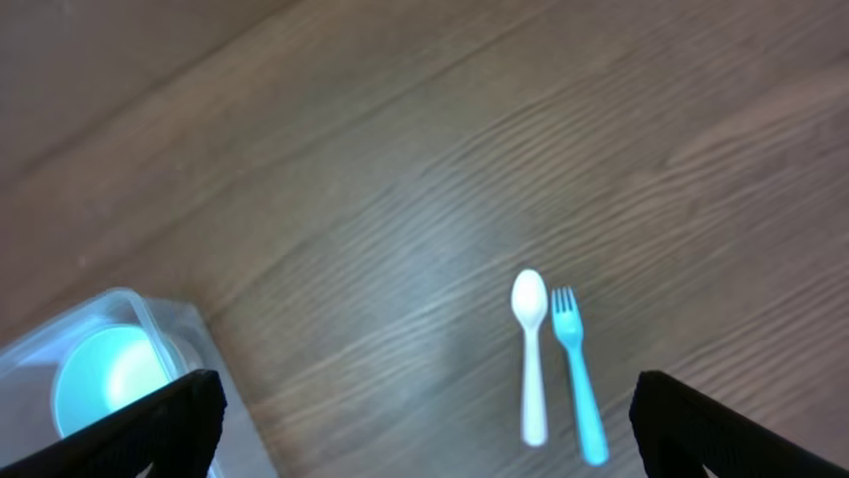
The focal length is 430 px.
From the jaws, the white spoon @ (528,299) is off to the right as seen in the photo.
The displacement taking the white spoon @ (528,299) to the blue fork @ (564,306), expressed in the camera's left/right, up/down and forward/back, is 0.034 metres to the right, 0.007 metres down and 0.001 metres forward.
